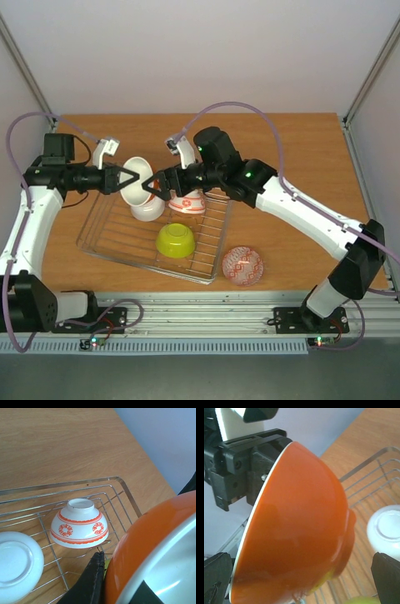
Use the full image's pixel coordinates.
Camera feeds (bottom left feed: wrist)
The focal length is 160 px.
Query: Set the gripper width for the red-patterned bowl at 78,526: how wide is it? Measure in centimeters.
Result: 10.1cm
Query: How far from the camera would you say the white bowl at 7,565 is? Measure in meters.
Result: I'd say 0.214m.
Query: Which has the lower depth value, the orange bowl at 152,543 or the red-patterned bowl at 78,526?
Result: It looks like the orange bowl is nearer.
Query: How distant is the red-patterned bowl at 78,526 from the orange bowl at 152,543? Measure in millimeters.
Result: The distance is about 218mm.
